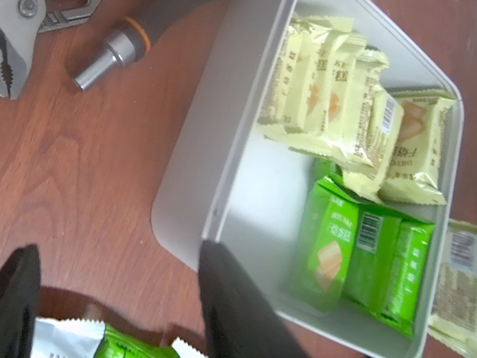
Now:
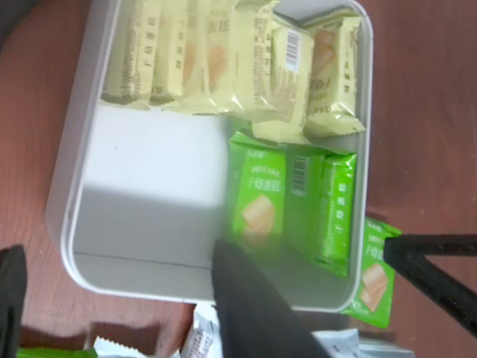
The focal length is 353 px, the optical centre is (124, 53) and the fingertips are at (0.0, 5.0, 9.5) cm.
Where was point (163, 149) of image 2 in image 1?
[257, 175]
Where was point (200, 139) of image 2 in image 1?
[287, 173]
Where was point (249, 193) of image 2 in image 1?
[326, 237]
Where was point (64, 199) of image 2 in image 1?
[202, 197]
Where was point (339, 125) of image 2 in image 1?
[420, 194]
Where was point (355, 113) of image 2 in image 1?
[437, 186]
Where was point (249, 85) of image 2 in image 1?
[352, 136]
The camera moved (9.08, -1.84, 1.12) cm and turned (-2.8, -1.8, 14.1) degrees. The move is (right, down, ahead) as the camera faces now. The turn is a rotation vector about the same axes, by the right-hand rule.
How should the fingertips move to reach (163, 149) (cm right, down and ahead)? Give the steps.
In image 1: (257, 175)
Lens distortion: small
With the camera's turn undone = (257, 175) rotated by (2.8, 1.8, -14.1) degrees = (292, 120)
Parallax in x = 292 - 163 = 129 px
Pixels from centre = 292 - 124 = 168 px
Depth = (focal length * move right - pixels from centre * move ahead) / parallax = (353 * 9.08 - 168 * 1.12) / 129 = (3205.24 - 188.16) / 129 = 3017.08 / 129 = 23.4 cm
Right of the camera: about 2.6 cm
Down from the camera: about 6.0 cm
Offset = (right, down, depth) - fingertips = (2.6, 6.0, 23.4) - (0.0, 5.0, 9.5) = (2.6, 1.0, 13.9) cm
Is that point where the fingertips would close? no
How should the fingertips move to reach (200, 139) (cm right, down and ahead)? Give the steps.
In image 1: (287, 173)
Lens distortion: small
With the camera's turn undone = (287, 173) rotated by (2.8, 1.8, -14.1) degrees = (321, 111)
Parallax in x = 321 - 200 = 121 px
Pixels from centre = 321 - 124 = 197 px
Depth = (focal length * move right - pixels from centre * move ahead) / parallax = (353 * 9.08 - 197 * 1.12) / 121 = (3205.24 - 220.64) / 121 = 2984.6 / 121 = 24.7 cm
Right of the camera: about 5.4 cm
Down from the camera: about 5.6 cm
Offset = (right, down, depth) - fingertips = (5.4, 5.6, 24.7) - (0.0, 5.0, 9.5) = (5.4, 0.6, 15.2) cm
Is that point where the fingertips would close? no
